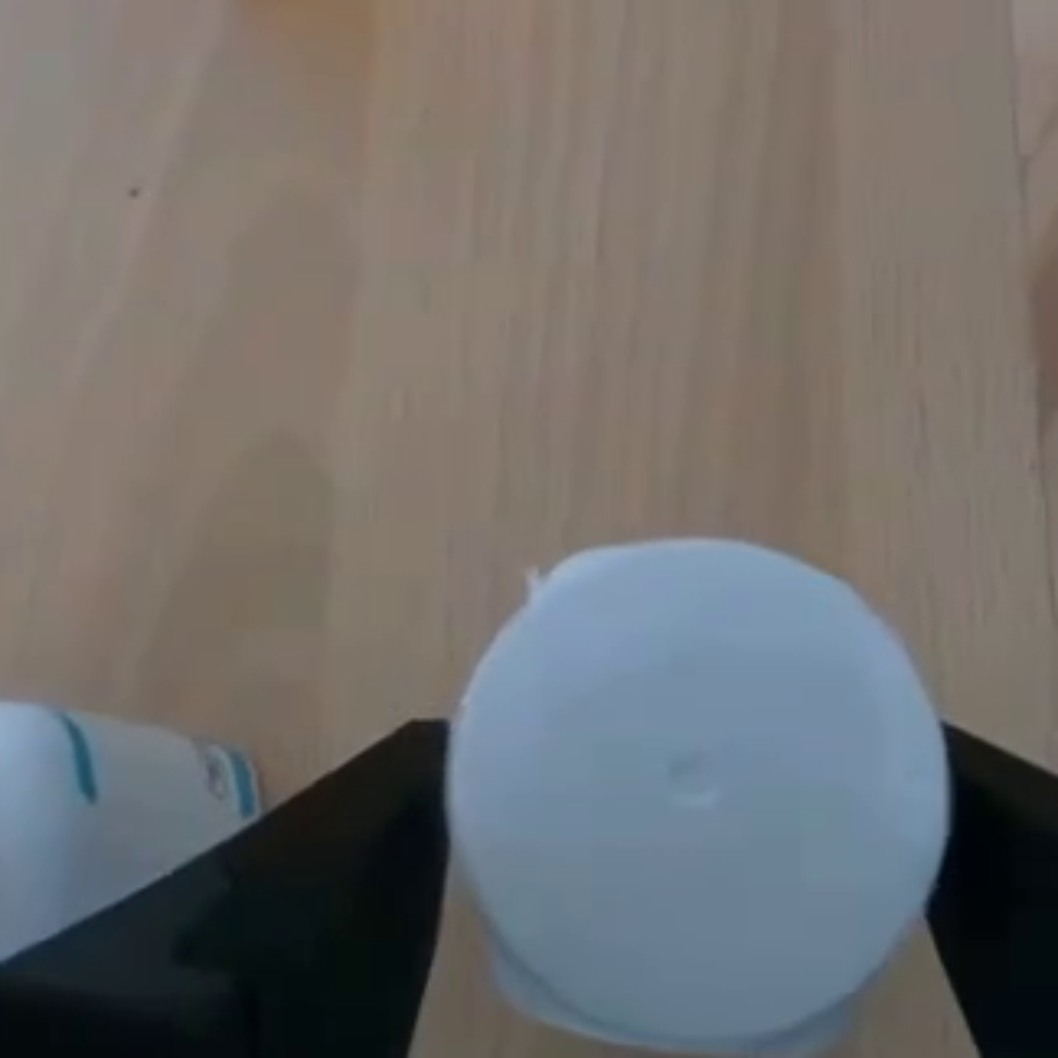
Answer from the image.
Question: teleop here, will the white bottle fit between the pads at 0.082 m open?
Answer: yes

